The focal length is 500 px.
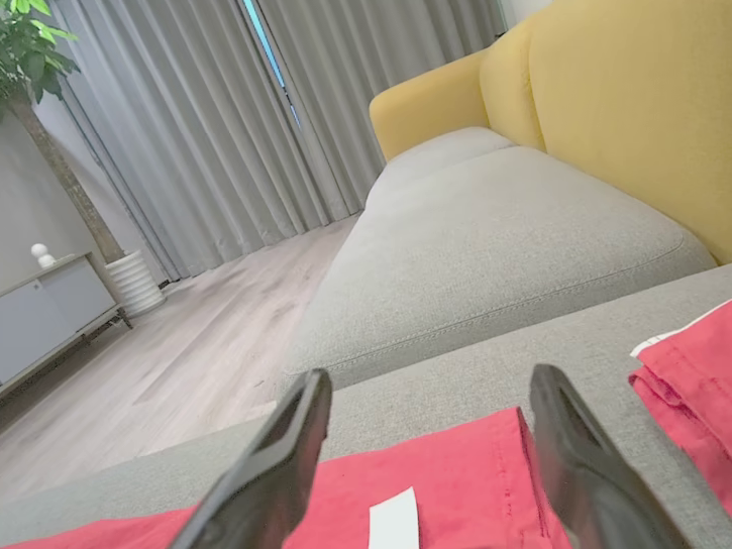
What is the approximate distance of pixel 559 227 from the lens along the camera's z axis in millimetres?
635

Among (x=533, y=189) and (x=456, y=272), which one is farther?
(x=533, y=189)

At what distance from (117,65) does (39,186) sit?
1002 mm

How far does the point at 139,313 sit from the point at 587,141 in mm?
3096

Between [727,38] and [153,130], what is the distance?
12.687ft

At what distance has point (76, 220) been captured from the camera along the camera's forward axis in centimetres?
342.5

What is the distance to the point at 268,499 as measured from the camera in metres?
0.07

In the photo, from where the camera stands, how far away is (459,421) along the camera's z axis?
0.30 meters

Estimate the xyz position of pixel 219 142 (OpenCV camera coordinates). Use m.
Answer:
(-1.009, -0.907, 3.767)

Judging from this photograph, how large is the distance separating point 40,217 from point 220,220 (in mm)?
1122

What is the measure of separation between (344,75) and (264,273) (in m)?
1.49

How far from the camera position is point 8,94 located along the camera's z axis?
3123 millimetres

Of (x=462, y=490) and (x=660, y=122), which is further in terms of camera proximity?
(x=660, y=122)

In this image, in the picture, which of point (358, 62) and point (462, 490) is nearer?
point (462, 490)

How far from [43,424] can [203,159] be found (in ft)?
7.46

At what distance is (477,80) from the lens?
8.444 feet

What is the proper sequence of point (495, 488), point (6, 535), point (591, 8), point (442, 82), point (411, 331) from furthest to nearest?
point (442, 82) → point (591, 8) → point (411, 331) → point (6, 535) → point (495, 488)

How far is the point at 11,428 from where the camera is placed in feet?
7.00

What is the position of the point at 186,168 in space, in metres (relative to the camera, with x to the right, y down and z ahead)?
(-1.267, -0.744, 3.840)

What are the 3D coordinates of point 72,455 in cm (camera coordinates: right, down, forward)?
(-91.6, 56.7, 158.3)

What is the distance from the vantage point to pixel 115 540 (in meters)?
0.28

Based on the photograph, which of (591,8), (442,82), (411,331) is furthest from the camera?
(442,82)

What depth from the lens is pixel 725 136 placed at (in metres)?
0.49
